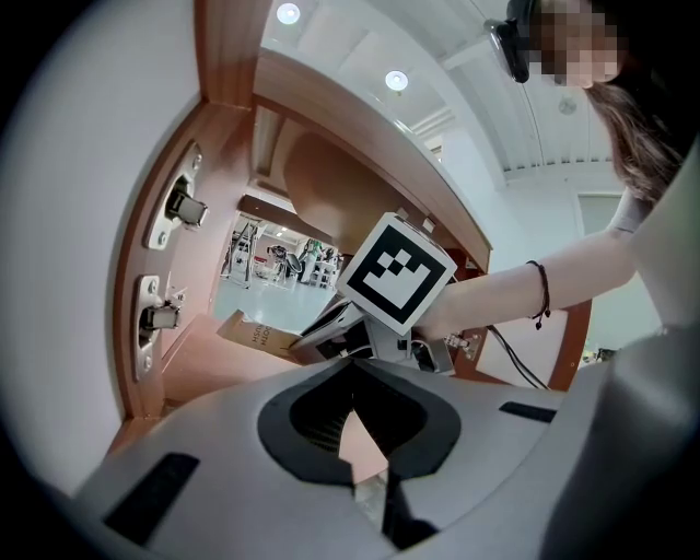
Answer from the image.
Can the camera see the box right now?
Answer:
yes
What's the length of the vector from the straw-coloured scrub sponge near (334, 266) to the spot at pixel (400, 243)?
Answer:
not in frame
